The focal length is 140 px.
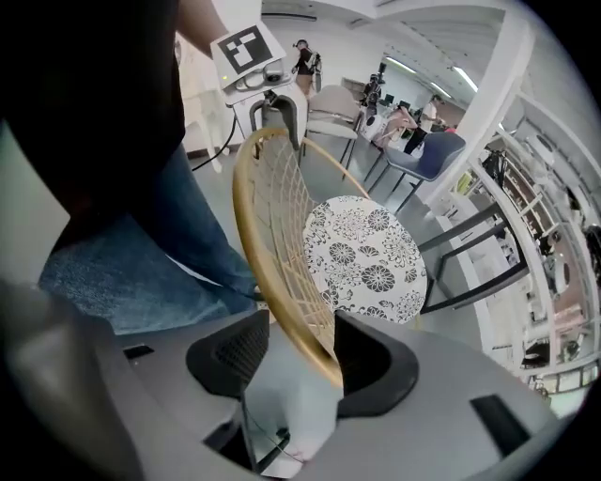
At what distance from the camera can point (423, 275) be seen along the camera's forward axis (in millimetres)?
354

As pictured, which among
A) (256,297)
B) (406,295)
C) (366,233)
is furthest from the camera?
(256,297)

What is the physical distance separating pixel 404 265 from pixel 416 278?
0.06 metres

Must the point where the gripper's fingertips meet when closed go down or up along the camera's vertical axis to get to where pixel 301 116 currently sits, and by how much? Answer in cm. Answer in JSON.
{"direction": "up", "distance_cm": 25.8}

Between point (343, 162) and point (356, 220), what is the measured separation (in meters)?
1.41

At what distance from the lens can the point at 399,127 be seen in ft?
5.16

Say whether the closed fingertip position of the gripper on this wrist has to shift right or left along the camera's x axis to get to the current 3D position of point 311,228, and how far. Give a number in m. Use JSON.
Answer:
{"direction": "right", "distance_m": 0.035}

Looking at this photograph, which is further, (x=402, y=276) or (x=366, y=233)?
(x=366, y=233)

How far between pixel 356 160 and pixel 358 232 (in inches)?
64.90

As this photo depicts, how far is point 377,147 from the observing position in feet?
6.36

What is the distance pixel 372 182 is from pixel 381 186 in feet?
0.36

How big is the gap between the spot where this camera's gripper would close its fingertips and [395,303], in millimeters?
329

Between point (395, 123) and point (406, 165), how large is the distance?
1.57m

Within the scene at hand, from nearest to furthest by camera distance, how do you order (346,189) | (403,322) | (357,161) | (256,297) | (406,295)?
(403,322)
(406,295)
(256,297)
(346,189)
(357,161)

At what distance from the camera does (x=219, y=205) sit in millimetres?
1054

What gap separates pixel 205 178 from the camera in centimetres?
119.7

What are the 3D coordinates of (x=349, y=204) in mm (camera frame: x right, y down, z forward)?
(163, -124, 449)

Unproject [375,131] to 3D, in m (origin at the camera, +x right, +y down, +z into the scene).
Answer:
(1.173, -1.730, 1.750)

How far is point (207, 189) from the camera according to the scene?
3.700ft

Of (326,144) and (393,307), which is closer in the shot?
(393,307)

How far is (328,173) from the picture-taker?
4.528 feet

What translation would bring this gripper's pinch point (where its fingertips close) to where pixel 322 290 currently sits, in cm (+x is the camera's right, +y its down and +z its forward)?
(5.4, 5.2, 18.5)

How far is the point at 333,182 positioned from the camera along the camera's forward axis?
4.288 feet

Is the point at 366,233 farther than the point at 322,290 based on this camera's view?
Yes

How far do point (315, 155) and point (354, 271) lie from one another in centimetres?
163.6

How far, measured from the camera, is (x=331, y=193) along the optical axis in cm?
122.9

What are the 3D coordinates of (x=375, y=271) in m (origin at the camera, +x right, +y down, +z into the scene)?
(0.209, 0.085, 0.368)
